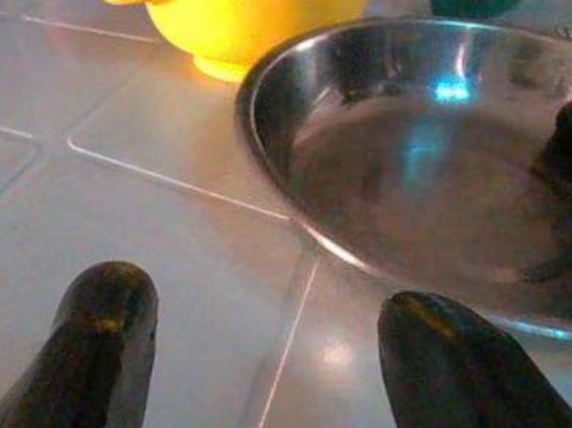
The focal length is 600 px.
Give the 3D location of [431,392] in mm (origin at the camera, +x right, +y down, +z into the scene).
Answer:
(20, 25, 82)

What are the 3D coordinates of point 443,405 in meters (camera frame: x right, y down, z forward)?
(0.021, 0.025, 0.078)

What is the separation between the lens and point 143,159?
214 millimetres

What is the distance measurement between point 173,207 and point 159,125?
2.15 inches

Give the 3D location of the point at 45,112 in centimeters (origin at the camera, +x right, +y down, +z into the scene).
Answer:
(-10.0, -4.2, 24.0)

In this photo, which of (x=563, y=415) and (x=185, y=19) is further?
(x=185, y=19)

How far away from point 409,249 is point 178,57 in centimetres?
16.0

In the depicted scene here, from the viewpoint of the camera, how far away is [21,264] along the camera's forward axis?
0.167 metres

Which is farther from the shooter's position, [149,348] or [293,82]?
[293,82]

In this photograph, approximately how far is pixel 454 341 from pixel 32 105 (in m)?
0.219

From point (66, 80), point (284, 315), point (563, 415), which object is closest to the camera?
point (563, 415)

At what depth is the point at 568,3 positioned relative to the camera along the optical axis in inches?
14.79

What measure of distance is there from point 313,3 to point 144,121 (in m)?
0.079

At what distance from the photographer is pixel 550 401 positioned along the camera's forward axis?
70 millimetres

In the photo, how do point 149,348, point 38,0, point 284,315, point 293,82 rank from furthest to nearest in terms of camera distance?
point 38,0 → point 293,82 → point 284,315 → point 149,348

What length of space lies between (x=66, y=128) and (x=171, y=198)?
67 millimetres

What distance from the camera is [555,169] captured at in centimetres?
22.1

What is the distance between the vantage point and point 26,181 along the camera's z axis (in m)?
0.200

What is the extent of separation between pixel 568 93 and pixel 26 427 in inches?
9.05

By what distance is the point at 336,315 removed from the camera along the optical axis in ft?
0.518

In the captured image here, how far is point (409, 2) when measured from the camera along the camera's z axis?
0.341 meters

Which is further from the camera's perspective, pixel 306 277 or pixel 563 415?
pixel 306 277

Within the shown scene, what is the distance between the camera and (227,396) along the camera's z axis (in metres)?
0.133
